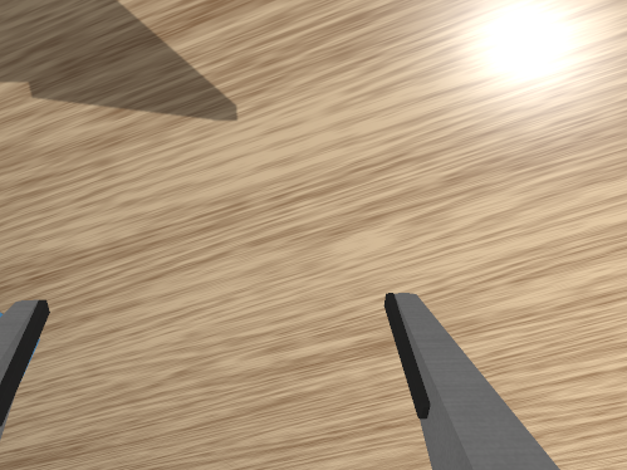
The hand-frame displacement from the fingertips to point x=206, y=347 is one centimetre to the left, ten centimetres down and eight centimetres forward.
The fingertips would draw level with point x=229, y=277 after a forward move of eight centimetres.
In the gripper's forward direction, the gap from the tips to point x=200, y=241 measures eight centimetres.
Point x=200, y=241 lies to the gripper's left.
